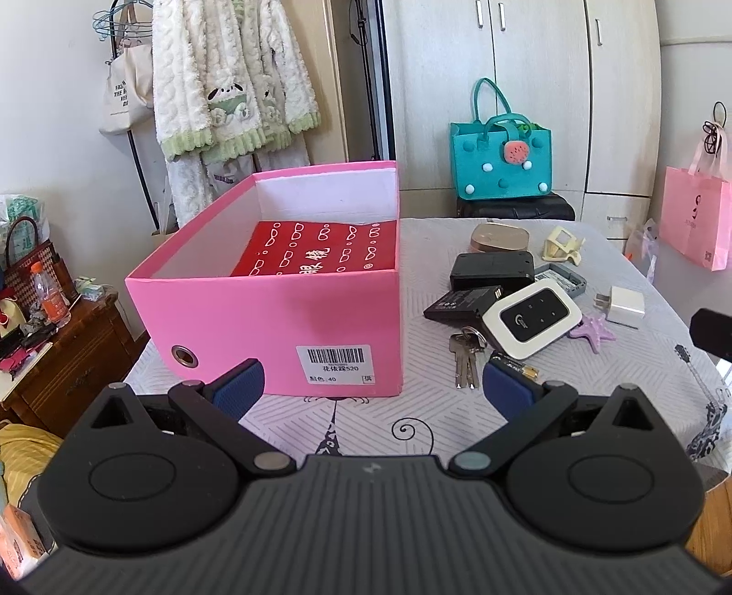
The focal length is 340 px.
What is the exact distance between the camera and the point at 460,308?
291 mm

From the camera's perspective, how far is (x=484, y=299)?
11.47 inches

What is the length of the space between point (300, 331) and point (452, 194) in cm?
99.1

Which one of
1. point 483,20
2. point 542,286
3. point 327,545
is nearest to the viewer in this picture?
point 327,545

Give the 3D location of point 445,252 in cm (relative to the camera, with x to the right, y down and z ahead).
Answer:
(9.7, -3.9, 42.3)

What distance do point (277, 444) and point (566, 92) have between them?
1.196m

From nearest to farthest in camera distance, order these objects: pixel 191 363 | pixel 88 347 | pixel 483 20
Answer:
pixel 191 363, pixel 88 347, pixel 483 20

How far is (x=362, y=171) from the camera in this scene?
16.32 inches

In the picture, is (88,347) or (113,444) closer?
(113,444)

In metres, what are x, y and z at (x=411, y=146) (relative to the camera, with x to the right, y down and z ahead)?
(0.134, -0.434, 1.016)

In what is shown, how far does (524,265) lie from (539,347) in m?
0.101

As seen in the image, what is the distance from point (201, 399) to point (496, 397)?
106mm

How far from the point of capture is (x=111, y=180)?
96.6 cm

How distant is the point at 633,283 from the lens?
33.2cm

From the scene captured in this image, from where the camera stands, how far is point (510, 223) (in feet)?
1.597

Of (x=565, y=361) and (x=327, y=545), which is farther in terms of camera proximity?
(x=565, y=361)

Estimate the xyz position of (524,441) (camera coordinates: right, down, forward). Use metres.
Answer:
(0.034, 0.034, 0.063)

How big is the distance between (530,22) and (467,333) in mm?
1052

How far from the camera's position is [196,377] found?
0.256m

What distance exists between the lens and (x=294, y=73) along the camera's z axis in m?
0.886

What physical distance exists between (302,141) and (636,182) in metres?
1.254

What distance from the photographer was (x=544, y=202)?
88.9 centimetres
